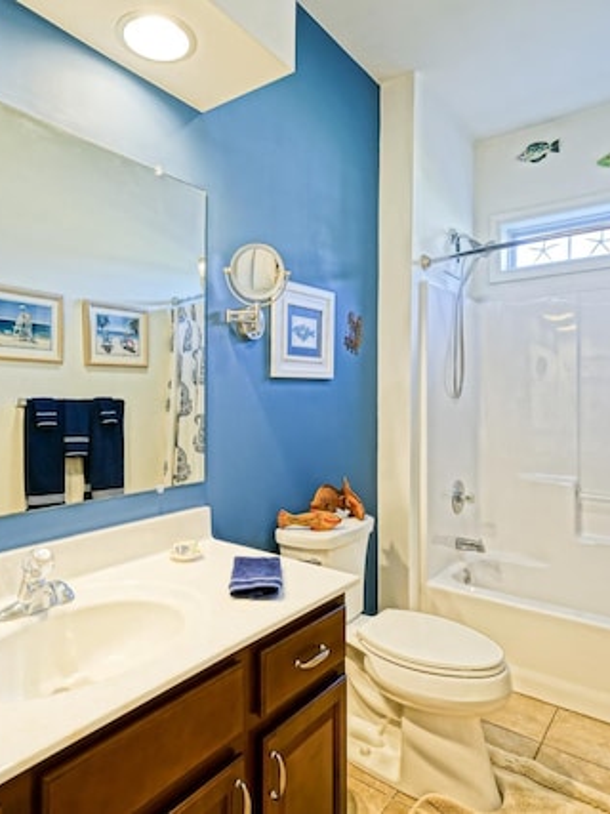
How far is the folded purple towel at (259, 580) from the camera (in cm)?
114.0
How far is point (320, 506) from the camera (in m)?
1.912
